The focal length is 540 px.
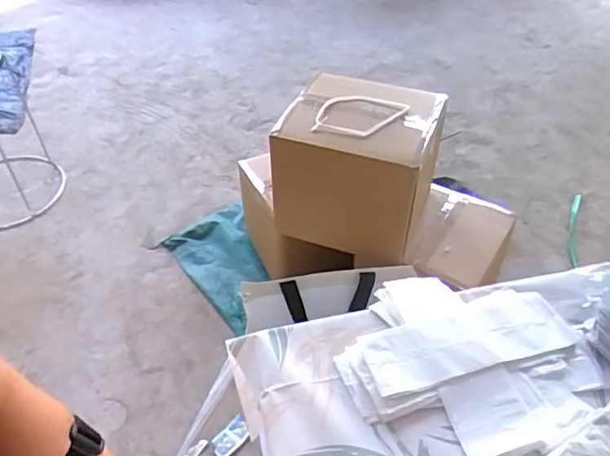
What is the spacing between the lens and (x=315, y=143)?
3.264 feet

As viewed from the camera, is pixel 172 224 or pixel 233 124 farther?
pixel 233 124

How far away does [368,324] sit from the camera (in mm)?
680

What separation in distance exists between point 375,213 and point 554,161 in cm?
109.3

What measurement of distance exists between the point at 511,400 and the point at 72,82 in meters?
2.17

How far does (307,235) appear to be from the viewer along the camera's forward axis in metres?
1.14

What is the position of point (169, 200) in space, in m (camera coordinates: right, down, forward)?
(-0.422, -0.085, 1.667)

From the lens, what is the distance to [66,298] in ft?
4.66

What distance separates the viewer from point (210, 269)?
145.5 cm

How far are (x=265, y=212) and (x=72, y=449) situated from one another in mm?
950

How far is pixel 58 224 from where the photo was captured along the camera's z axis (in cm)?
160.6

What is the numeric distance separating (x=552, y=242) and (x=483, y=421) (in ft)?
3.80

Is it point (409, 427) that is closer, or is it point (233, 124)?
point (409, 427)

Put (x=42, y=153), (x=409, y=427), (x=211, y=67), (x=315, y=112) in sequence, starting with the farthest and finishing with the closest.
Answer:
1. (x=211, y=67)
2. (x=42, y=153)
3. (x=315, y=112)
4. (x=409, y=427)

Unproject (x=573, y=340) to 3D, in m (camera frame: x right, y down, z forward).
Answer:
(0.329, 0.138, 0.658)

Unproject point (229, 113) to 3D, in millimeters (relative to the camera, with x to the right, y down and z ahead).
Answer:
(-282, -428, 2007)

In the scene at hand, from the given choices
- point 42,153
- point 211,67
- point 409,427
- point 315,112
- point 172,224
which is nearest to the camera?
point 409,427

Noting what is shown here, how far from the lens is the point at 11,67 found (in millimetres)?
2297

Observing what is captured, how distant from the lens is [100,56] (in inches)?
91.75

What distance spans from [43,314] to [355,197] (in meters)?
0.90

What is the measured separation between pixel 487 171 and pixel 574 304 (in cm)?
115.2

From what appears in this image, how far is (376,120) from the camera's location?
3.341 ft

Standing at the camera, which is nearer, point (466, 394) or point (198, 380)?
point (466, 394)
